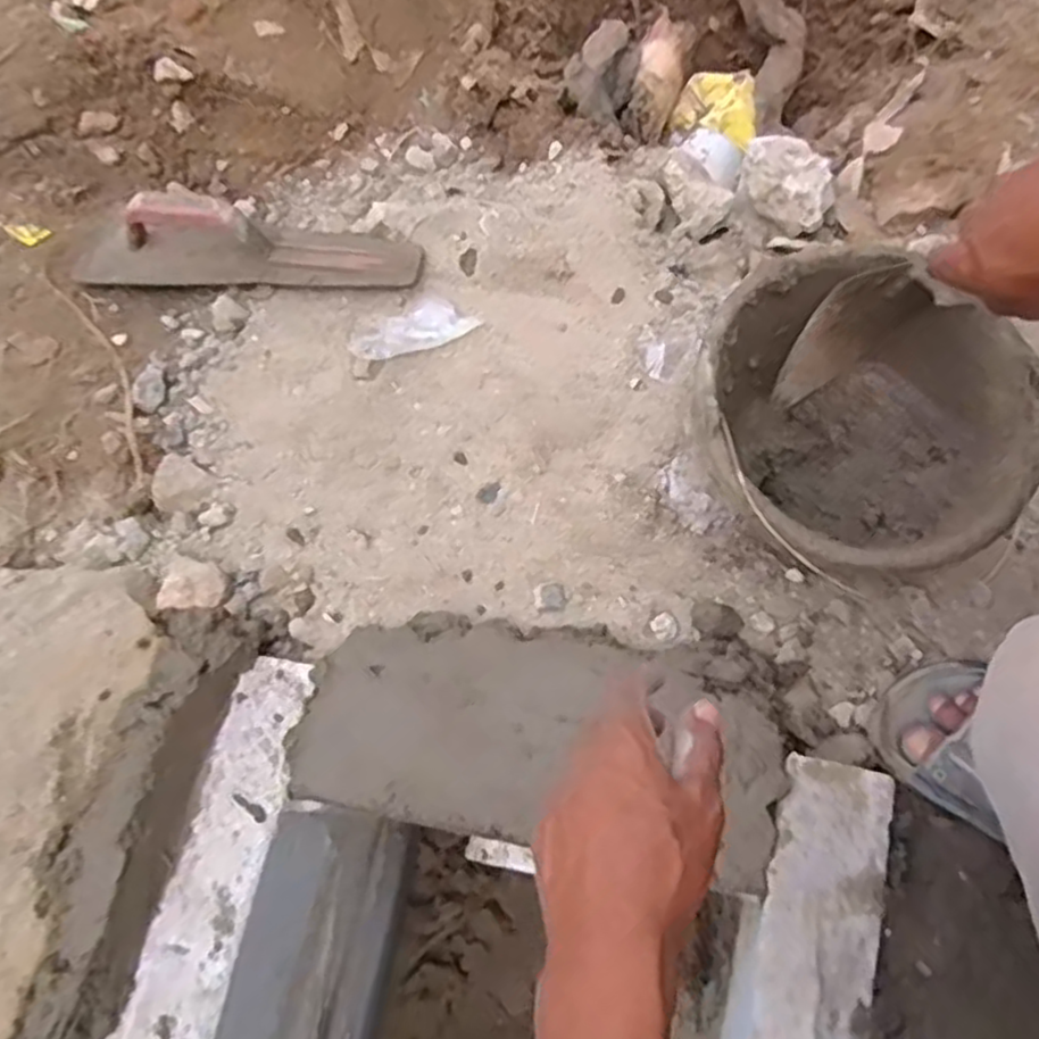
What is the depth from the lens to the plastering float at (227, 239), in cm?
72.2
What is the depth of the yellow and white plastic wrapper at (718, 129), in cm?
95.1
